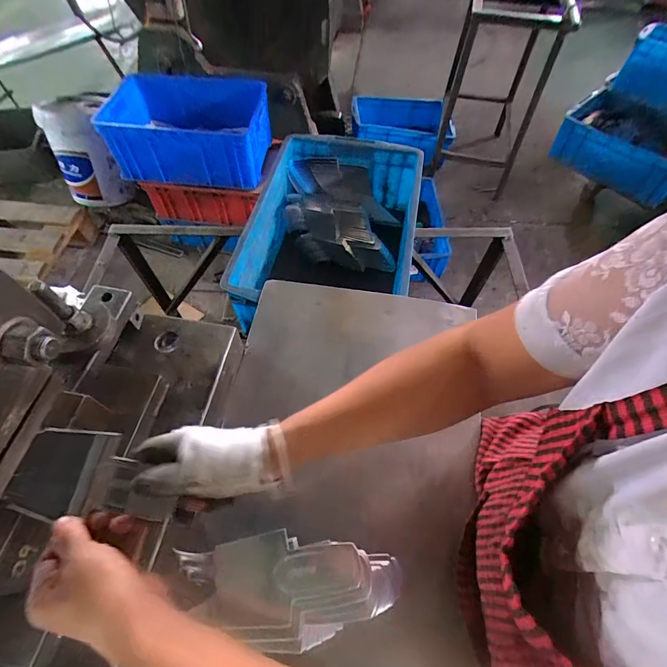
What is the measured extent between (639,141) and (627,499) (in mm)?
1591

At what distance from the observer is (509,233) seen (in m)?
0.886

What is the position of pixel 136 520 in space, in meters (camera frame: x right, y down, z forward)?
(-0.157, 0.149, 0.293)

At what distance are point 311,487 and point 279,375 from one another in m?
0.166

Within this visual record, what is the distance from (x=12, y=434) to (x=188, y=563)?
18.6 cm

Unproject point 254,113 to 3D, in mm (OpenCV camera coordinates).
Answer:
(-291, -809, 1356)

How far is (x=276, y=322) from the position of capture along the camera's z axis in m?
0.561

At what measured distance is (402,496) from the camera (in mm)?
453

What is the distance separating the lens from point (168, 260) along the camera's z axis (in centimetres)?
155.7

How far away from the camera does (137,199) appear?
1657 mm

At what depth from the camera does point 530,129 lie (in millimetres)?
1603

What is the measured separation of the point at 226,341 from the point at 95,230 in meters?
1.526

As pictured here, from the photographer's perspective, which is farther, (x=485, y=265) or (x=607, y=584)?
(x=485, y=265)

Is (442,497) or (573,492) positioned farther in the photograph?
(442,497)

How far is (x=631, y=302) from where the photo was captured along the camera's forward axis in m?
0.214

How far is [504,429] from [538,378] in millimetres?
209

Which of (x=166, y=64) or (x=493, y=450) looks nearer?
(x=493, y=450)

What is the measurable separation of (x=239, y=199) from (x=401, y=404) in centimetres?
124.4

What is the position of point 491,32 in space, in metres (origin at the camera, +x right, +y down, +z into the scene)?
(0.911, -1.735, 2.126)

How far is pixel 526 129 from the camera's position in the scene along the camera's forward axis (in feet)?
5.136

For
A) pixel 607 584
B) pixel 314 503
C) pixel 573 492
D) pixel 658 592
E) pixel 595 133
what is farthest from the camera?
pixel 595 133

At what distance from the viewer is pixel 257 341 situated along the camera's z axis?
21.68 inches

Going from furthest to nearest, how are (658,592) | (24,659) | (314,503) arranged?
1. (314,503)
2. (24,659)
3. (658,592)
